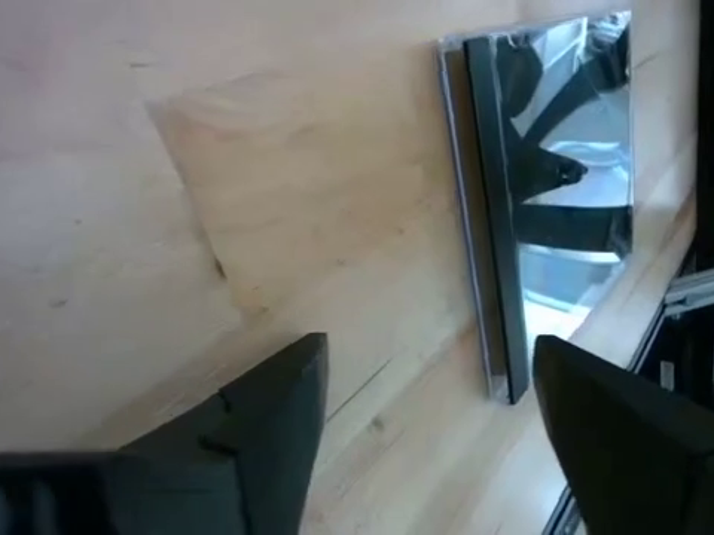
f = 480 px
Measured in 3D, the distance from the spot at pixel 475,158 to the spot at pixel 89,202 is 11 centimeters.
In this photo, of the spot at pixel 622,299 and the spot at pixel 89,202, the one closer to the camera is the spot at pixel 89,202.
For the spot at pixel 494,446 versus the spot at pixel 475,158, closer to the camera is the spot at pixel 475,158.
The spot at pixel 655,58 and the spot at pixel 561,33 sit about 14 centimeters from each other.
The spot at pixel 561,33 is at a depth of 17 centimeters.
